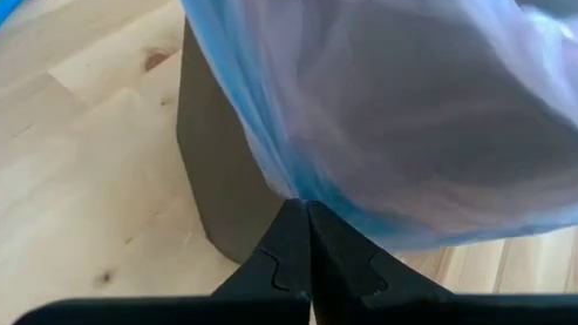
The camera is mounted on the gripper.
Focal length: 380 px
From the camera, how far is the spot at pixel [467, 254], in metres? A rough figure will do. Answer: In camera coordinates, the spot at pixel [467, 254] has a depth of 0.37 metres.
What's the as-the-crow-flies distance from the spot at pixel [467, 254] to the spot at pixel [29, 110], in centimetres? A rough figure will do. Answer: The vector from the spot at pixel [467, 254] to the spot at pixel [29, 110] has a length of 39 centimetres.
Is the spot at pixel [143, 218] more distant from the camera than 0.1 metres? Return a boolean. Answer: true
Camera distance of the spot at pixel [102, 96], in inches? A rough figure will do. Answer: The camera is separated from the spot at pixel [102, 96] by 11 inches.
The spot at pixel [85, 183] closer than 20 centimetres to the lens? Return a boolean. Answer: false
